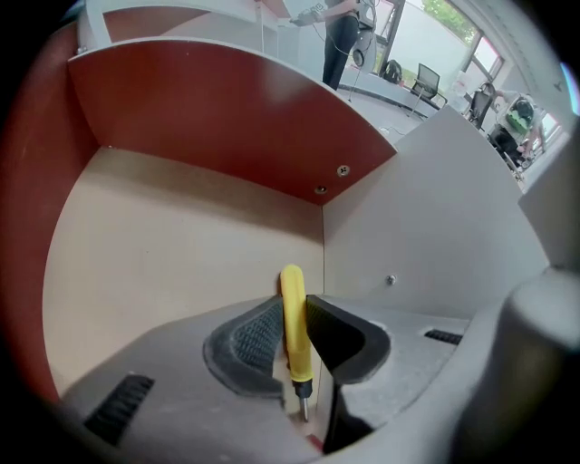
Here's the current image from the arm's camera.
The depth of the point at x=390, y=137 is 1.05 metres.
